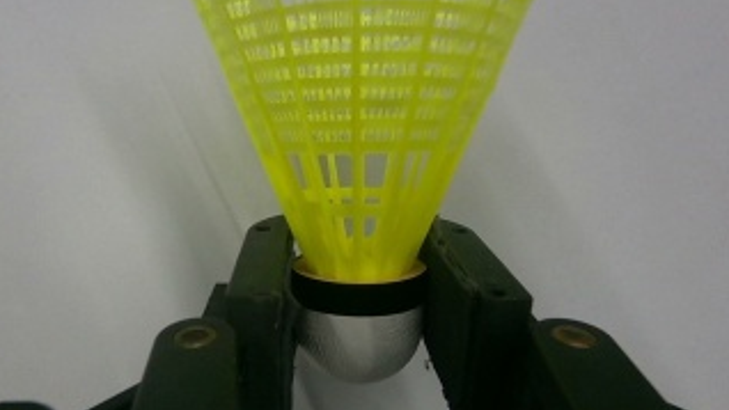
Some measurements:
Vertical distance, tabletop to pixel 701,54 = 0 cm
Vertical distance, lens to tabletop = 12 cm
